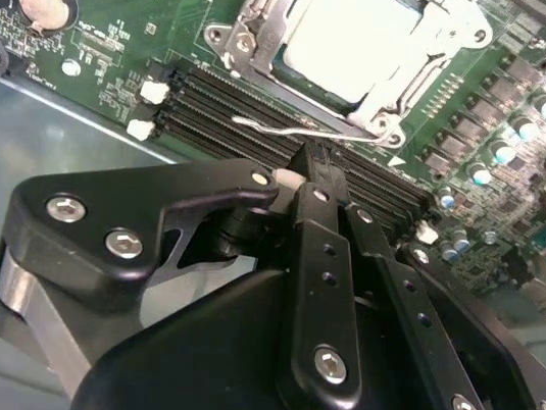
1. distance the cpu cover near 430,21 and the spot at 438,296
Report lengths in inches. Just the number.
4.2
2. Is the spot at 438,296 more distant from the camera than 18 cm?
no
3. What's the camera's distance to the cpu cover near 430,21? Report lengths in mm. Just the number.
151
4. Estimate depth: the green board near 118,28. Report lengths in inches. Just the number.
6.8
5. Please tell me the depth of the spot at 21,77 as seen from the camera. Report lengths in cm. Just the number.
18.8
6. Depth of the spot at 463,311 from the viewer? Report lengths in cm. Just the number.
10.0
